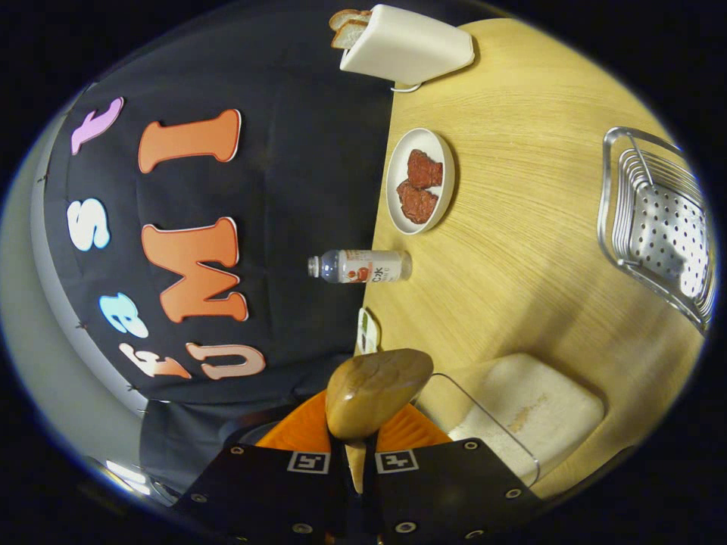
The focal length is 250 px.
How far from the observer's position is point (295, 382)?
0.992m

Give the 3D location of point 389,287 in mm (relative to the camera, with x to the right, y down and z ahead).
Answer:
(64, 40, 585)

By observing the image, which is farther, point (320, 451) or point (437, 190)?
point (437, 190)

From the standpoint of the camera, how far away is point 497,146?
22.8cm

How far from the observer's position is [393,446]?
0.074m

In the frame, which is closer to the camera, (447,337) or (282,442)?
(282,442)

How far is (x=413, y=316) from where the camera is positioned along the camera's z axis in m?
0.471

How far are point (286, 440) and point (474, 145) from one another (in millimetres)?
383

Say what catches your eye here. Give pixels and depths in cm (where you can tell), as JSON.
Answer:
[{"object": "wire rack", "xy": [658, 227]}, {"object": "table", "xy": [531, 250], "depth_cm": 21.0}, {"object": "wooden spoon", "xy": [377, 391], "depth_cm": 7.5}]

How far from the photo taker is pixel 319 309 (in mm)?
801

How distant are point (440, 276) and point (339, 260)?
17.3 cm

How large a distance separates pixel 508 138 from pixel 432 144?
15.0 cm

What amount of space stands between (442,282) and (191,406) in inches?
52.78

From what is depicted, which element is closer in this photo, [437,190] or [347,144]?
[437,190]

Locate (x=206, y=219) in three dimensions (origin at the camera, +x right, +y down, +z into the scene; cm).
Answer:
(-40.4, -15.8, 52.2)

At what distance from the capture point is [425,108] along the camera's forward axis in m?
0.351

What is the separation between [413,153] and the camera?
387mm

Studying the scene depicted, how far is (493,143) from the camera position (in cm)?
23.2
